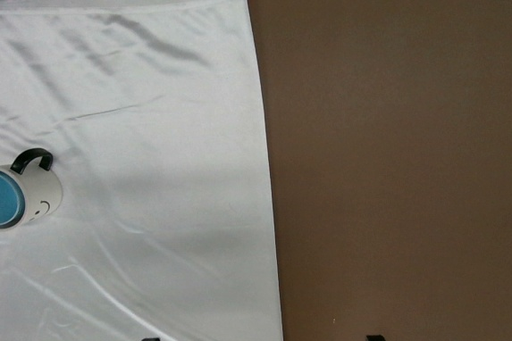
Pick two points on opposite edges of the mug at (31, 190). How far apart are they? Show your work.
True size ~ 10.4 cm
Edges: (31, 149), (31, 220)
Size in pixels = 220 - 149 = 71 px
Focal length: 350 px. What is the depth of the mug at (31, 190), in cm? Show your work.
Distance = focal length * true size / size in pixels = 350 * 10.4 / 71 = 51.3 cm
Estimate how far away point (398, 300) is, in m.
0.603
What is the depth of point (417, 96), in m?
0.519
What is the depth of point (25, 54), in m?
0.508
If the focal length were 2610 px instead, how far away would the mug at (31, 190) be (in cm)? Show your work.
Distance = focal length * true size / size in pixels = 2610 * 10.4 / 71 = 382.3 cm
